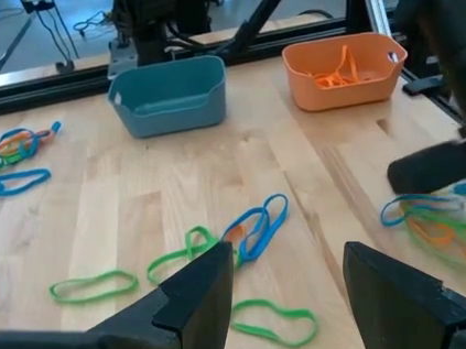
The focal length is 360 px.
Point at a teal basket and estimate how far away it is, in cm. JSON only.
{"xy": [168, 95], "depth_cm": 53.2}
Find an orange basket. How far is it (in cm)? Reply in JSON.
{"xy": [344, 69], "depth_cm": 53.2}
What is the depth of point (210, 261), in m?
0.09
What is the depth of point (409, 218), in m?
0.34
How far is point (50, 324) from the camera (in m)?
0.30
